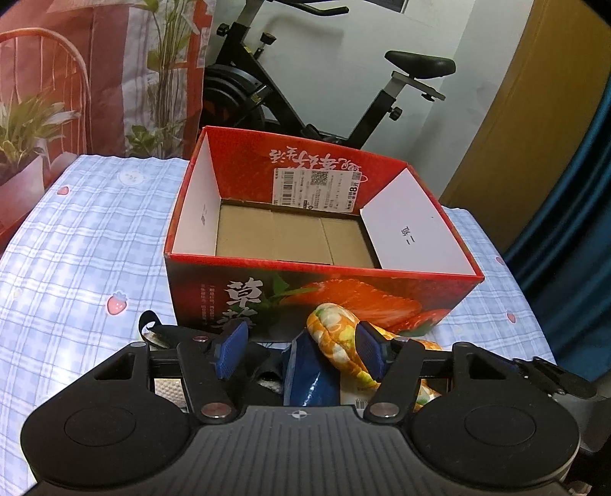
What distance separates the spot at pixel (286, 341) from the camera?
approximately 11.5 in

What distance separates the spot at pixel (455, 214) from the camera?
approximately 24.5 in

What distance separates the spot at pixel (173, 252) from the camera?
approximately 7.5 in

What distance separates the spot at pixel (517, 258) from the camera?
approximately 29.5 in

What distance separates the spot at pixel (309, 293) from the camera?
approximately 9.0 in

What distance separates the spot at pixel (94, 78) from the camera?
approximately 14.8 in

